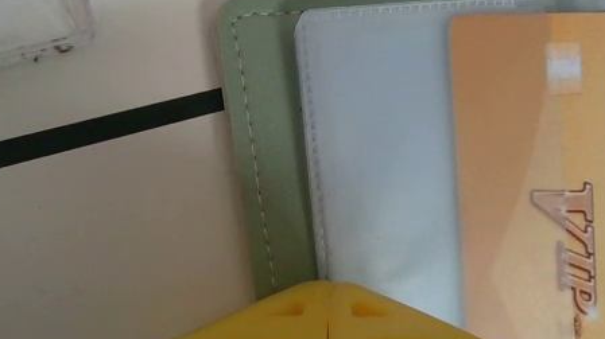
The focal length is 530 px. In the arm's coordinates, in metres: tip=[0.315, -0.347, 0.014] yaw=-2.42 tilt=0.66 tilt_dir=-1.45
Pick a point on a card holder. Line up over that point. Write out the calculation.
Card holder: at (250, 180)
Where the gripper would land: (317, 302)
Offset right in the image ~ -0.013 m
Offset up in the image ~ 0.023 m
Image right, in the arm's axes = (cos(yaw), sin(yaw)) = (cos(-2.42), sin(-2.42)) = (-0.751, -0.661)
Image up, in the arm's axes = (-sin(yaw), cos(yaw)) = (0.661, -0.751)
Move = offset right * image right + offset up * image up = -0.013 * (-0.751, -0.661) + 0.023 * (0.661, -0.751) = (0.025, -0.009) m
New position = tip + move = (0.315, -0.347) + (0.025, -0.009) = (0.340, -0.356) m
Distance to move = sqrt(0.025**2 + (-0.009)**2) = 0.027 m
Already lined up (within 0.02 m)? 0.027 >= 0.02, so no
